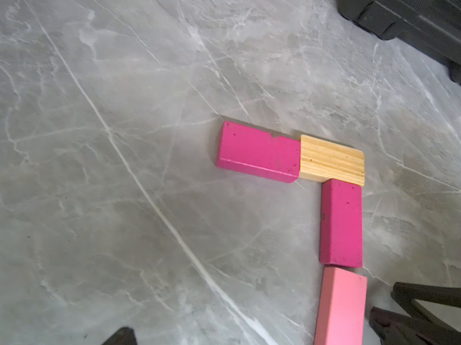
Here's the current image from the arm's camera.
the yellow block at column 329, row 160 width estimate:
0.029 m.
